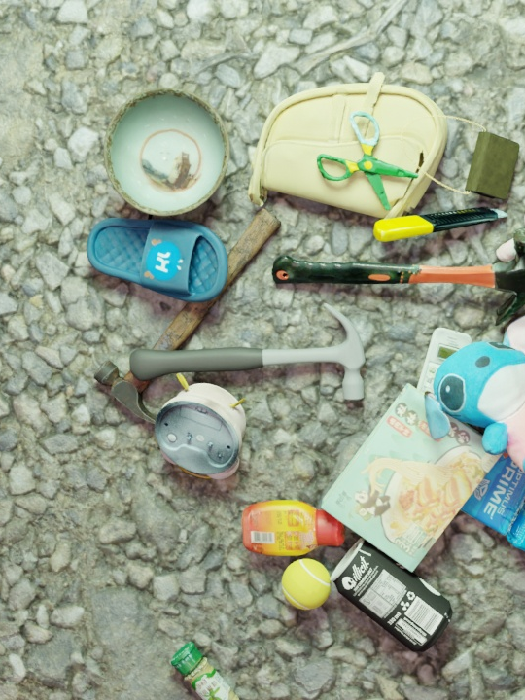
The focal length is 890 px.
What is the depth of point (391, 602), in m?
1.110
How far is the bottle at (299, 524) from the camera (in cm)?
118.6
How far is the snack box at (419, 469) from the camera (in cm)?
113.0
